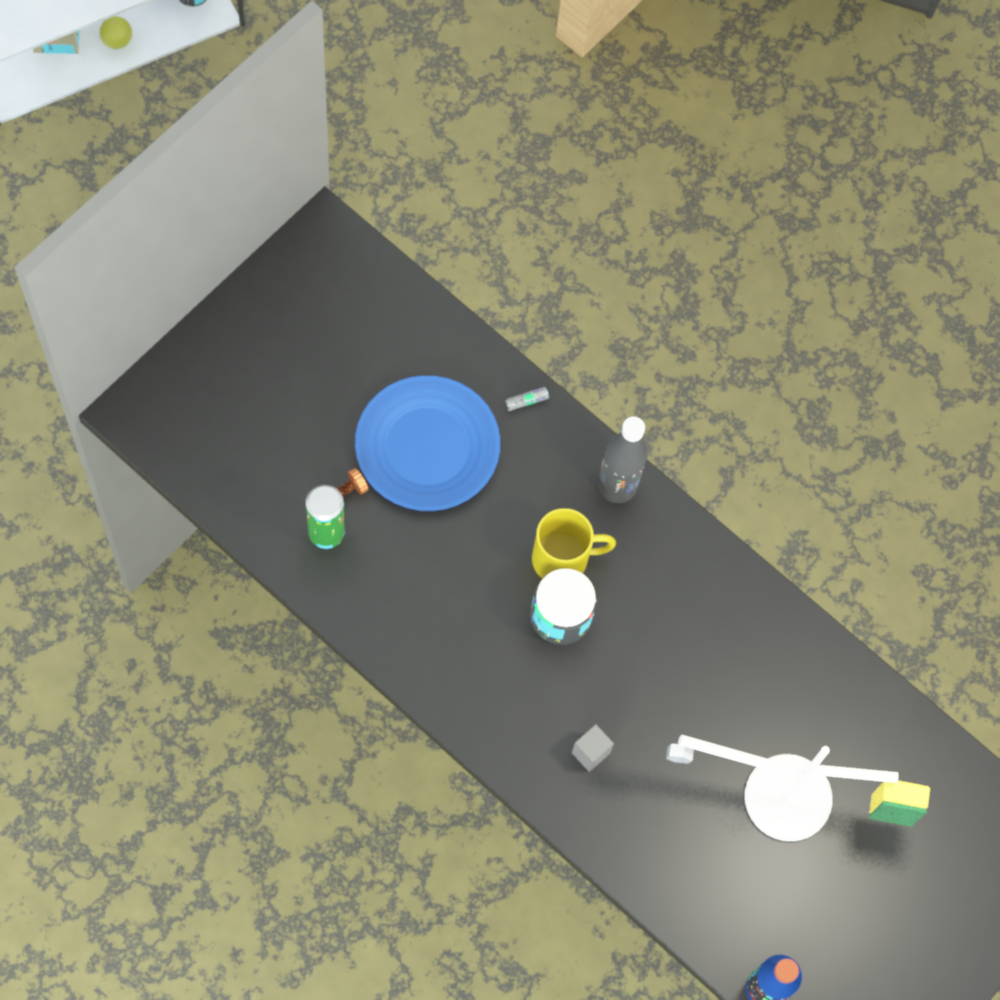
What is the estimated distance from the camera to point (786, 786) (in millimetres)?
3229

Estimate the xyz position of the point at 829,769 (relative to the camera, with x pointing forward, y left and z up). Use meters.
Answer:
(3.052, -0.445, -0.364)

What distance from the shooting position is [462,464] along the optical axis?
338.3cm

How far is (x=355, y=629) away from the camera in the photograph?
10.797ft

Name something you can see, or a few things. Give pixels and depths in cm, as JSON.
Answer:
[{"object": "sponge", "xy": [899, 803], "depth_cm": 303.7}, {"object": "block", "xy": [592, 748], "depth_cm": 318.7}]

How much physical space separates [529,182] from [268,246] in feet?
3.700

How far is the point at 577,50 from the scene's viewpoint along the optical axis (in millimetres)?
4607

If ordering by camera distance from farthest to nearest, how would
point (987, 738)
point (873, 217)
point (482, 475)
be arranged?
point (873, 217), point (987, 738), point (482, 475)

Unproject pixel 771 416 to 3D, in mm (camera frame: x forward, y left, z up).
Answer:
(4367, -525, 161)

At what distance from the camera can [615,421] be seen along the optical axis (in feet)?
14.261

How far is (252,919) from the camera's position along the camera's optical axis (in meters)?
3.986

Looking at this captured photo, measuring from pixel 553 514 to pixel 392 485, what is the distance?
0.847ft

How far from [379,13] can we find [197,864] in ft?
5.838

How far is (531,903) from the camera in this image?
4.021 metres

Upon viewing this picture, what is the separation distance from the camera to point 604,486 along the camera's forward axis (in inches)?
131.69

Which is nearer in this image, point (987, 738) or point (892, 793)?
point (892, 793)

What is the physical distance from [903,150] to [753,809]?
1.844m

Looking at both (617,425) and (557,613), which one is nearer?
(557,613)
